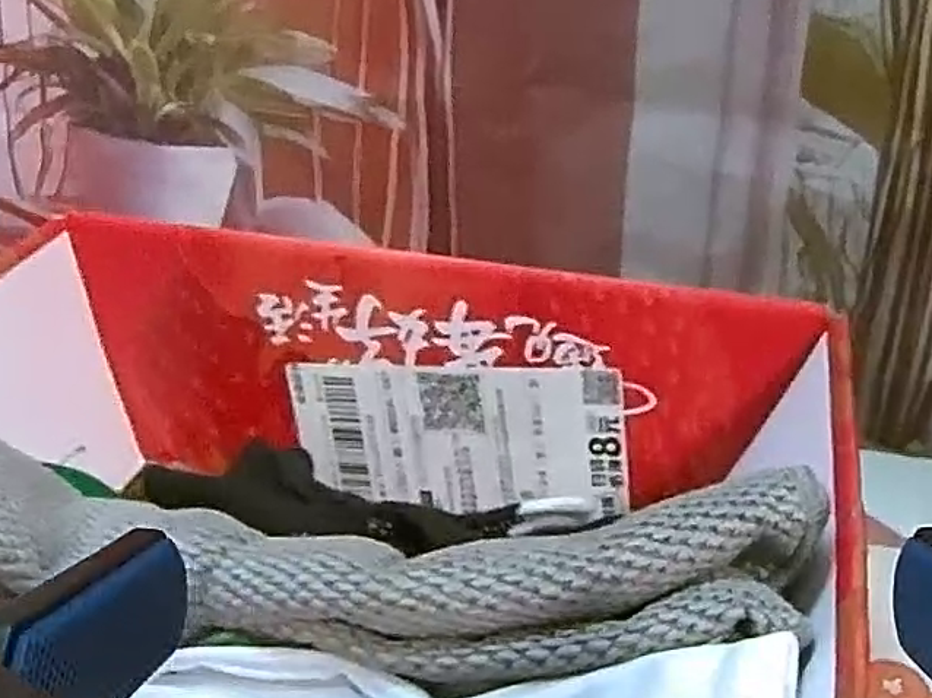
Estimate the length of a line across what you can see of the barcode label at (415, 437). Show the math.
Physical size: about 12.9 cm
Opposite edges: (298, 435), (626, 442)
Size in pixels = sqrt((626 - 298)^2 + (442 - 435)^2) = 328 px
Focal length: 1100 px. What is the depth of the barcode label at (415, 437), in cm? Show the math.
Depth = focal length * physical size / size in pixels = 1100 * 12.9 / 328 = 43.3 cm
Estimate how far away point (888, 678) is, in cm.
37.1
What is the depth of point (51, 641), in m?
0.096
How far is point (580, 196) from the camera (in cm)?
64.6
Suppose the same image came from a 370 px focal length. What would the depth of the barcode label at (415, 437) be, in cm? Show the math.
Depth = focal length * physical size / size in pixels = 370 * 12.9 / 328 = 14.6 cm
